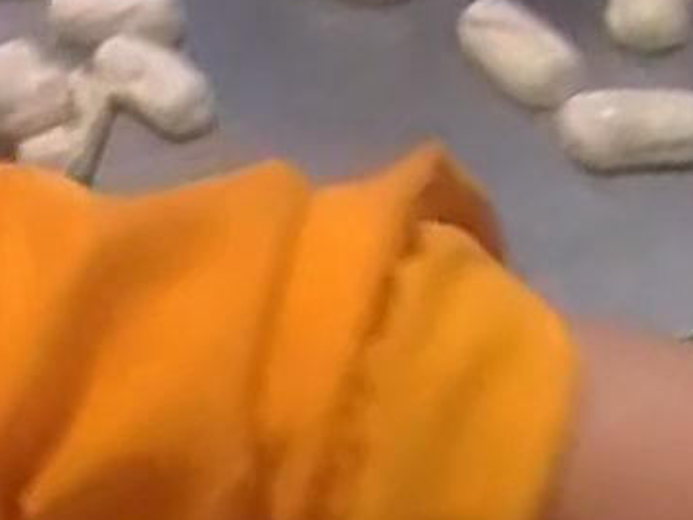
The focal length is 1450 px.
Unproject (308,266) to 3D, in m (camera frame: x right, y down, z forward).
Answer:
(-0.007, 0.001, 0.266)

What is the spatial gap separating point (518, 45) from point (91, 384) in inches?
24.47

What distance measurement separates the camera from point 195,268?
0.26 metres

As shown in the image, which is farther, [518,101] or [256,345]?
[518,101]

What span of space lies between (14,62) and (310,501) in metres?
0.70

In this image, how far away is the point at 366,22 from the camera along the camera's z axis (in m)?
1.00

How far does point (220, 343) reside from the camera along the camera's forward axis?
0.856ft

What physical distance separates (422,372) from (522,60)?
609 millimetres

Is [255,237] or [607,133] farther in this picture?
[607,133]

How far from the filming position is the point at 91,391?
25.5 cm

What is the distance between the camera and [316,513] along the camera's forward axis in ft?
0.80

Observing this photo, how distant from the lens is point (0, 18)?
1119mm

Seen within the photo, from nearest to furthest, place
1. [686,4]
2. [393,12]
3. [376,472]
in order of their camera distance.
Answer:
1. [376,472]
2. [686,4]
3. [393,12]

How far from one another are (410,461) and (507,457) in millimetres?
18

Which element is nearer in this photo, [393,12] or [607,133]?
[607,133]

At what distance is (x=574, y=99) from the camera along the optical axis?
807 mm

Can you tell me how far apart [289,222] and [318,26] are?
0.74 meters

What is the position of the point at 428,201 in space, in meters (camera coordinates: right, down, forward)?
(0.016, -0.012, 0.289)

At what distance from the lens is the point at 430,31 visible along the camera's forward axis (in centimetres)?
101.7

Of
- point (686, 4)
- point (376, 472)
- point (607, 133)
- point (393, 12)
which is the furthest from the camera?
point (393, 12)

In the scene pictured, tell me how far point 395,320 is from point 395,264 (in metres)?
0.01

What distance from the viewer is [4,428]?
24.9cm

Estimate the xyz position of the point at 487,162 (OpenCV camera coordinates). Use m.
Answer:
(0.086, -0.059, 0.881)
